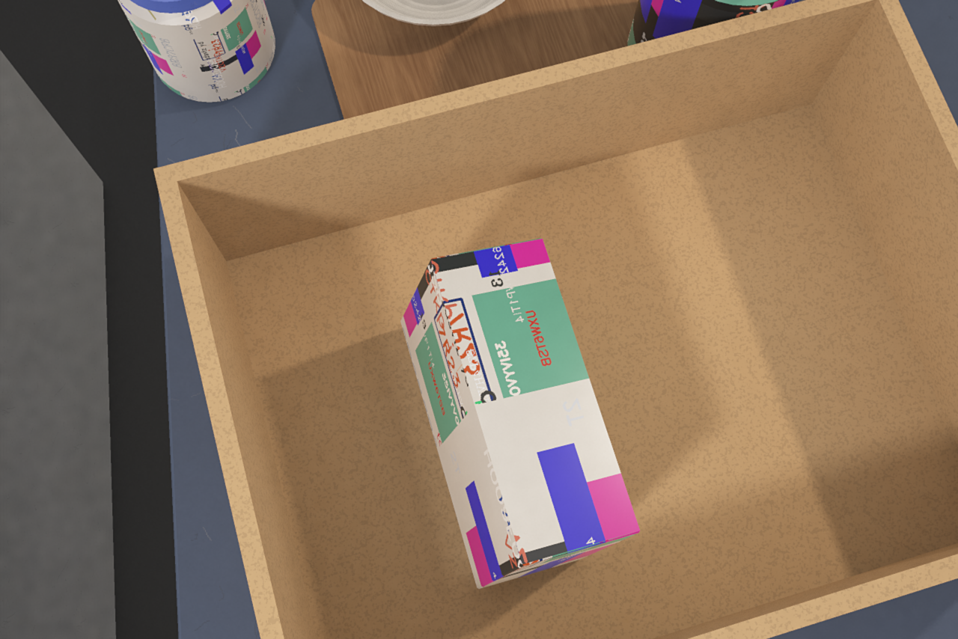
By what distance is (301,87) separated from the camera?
693mm

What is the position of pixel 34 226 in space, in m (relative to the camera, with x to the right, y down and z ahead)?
(-0.466, -0.098, 1.137)

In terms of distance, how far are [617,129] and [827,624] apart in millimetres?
305

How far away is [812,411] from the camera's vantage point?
2.074ft

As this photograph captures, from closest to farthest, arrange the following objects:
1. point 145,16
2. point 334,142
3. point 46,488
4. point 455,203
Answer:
point 334,142, point 145,16, point 455,203, point 46,488

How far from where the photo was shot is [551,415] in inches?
21.00

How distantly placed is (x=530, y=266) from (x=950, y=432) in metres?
0.27

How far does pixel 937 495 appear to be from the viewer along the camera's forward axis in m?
0.62

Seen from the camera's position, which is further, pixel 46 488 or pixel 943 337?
pixel 46 488

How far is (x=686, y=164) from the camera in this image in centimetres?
67.7

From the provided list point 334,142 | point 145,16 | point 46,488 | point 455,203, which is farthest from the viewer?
point 46,488

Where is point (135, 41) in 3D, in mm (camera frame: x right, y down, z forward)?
(-466, -377, 1470)

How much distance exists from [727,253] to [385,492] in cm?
25.1

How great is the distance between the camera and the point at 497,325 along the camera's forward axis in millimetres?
544

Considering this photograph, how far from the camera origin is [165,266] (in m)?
0.66

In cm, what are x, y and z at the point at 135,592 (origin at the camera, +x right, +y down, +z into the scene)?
(-39.9, 31.7, 125.9)

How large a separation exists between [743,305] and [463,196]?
182mm

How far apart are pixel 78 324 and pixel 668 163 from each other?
2.669ft

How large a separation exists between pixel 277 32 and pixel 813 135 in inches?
13.77

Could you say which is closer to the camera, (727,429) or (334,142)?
(334,142)

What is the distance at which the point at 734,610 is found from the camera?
59.9 cm

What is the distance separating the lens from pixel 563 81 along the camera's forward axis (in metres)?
0.56
